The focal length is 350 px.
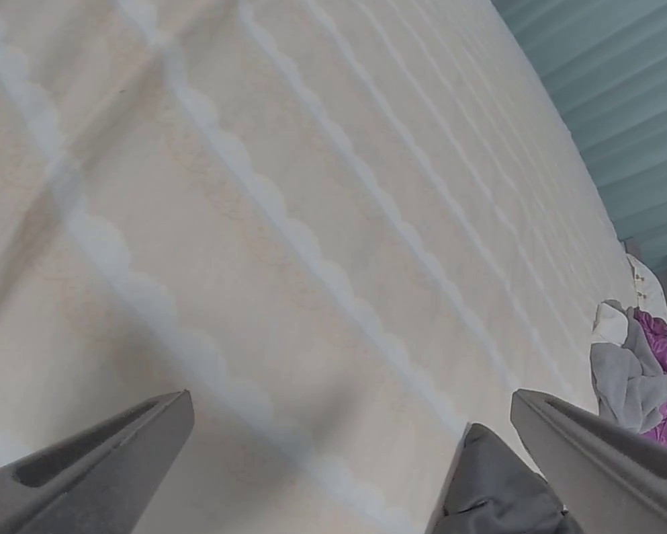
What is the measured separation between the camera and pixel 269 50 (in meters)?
0.198

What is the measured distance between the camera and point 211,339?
0.463 ft

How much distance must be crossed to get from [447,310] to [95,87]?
0.251 m

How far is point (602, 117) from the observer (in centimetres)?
113.9

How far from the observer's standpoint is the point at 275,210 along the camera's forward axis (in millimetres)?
176

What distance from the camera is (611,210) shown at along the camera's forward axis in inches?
54.14

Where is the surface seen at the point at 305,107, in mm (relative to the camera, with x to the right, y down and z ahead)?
(-19, -100, 206)

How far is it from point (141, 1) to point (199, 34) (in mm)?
39

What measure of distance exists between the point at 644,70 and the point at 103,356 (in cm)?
172.8

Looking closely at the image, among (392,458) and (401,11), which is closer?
(392,458)

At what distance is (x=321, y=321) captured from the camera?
178 mm

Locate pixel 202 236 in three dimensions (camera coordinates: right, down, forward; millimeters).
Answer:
(-58, -13, 149)

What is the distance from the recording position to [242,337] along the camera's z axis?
0.491ft

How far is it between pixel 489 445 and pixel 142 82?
30.1cm

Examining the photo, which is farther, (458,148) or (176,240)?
(458,148)

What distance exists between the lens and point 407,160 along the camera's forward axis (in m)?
0.262

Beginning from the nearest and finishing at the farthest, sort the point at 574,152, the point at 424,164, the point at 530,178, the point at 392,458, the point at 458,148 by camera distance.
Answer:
the point at 392,458, the point at 424,164, the point at 458,148, the point at 530,178, the point at 574,152

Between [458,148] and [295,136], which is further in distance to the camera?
[458,148]

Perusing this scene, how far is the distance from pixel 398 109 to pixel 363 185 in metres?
0.102

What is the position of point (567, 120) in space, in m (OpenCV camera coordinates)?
(1.016, -0.621, 1.235)

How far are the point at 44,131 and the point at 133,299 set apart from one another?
0.078m

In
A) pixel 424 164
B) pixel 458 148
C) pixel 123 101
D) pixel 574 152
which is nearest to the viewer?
pixel 123 101

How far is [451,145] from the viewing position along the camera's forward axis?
0.317m
